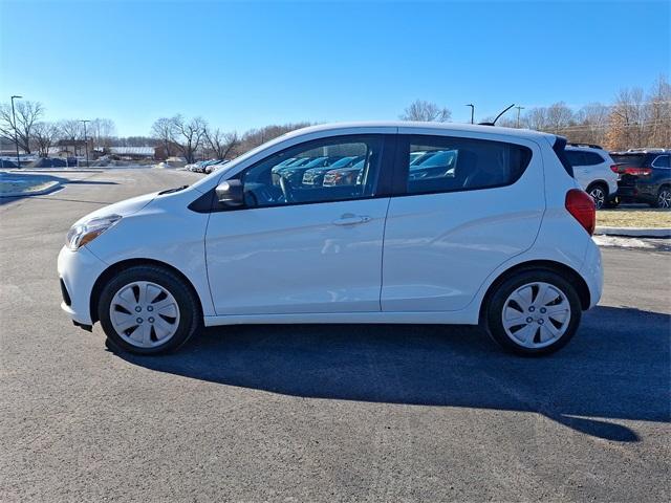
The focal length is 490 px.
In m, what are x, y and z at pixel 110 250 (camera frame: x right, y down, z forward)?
(-1.70, 0.00, 3.69)

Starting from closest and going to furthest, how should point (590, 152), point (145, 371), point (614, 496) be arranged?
point (614, 496), point (145, 371), point (590, 152)

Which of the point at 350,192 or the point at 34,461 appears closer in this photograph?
the point at 34,461

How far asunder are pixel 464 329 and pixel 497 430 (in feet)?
5.73

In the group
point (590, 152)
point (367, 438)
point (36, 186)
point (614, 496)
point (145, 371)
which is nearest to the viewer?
point (614, 496)

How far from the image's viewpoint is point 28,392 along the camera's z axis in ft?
10.8

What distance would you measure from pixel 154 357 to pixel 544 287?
3.11 metres

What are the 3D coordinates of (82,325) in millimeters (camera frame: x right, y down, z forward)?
(-2007, 586, 3861)

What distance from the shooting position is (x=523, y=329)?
3.86 metres

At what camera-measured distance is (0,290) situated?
568cm

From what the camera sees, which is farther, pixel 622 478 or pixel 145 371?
pixel 145 371

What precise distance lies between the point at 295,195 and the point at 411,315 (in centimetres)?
132

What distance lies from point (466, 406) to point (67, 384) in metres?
2.74

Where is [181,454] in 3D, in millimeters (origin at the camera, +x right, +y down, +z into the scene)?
(-837, 1106, 2656)

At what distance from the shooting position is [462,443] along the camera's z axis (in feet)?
9.08

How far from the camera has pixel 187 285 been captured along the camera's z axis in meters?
3.78

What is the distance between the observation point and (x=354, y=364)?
3770 millimetres

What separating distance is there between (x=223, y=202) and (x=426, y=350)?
79.8 inches

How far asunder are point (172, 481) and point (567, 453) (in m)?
2.11

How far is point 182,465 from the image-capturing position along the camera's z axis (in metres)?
2.56

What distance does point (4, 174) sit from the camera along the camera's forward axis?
42219mm

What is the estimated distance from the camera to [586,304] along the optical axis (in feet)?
12.9

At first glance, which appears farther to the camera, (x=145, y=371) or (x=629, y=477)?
(x=145, y=371)
